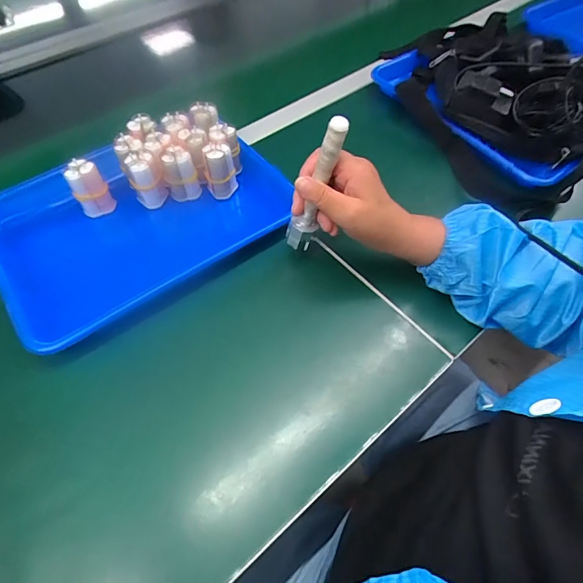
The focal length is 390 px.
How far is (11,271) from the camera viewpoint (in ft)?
1.375

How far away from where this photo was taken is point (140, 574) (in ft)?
1.452

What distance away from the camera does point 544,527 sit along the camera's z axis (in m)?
0.196

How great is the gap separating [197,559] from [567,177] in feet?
2.226

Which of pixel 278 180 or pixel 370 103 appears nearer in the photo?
pixel 278 180

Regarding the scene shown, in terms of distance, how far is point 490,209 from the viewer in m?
0.372

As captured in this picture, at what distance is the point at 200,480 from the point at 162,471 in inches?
2.18

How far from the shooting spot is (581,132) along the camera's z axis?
1.667ft

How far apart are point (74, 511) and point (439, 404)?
1.476 ft

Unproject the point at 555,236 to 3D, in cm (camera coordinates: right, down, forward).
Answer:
(26.0, -5.4, 38.0)

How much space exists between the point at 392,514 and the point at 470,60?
609 mm

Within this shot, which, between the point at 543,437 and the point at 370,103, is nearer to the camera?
the point at 543,437

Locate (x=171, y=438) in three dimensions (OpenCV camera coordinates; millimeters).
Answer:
(-156, 191, 501)

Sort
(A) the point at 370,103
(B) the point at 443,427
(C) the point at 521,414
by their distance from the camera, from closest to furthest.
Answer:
(C) the point at 521,414 < (B) the point at 443,427 < (A) the point at 370,103

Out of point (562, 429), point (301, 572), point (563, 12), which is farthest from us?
point (563, 12)

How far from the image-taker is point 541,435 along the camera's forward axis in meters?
0.249

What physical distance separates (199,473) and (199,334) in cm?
19.6

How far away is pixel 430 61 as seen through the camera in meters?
0.635

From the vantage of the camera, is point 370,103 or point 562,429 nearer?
point 562,429

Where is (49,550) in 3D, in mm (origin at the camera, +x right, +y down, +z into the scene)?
(-237, 253, 377)

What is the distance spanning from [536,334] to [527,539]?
24.8cm

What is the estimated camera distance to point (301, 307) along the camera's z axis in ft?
1.601

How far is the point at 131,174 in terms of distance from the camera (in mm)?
448
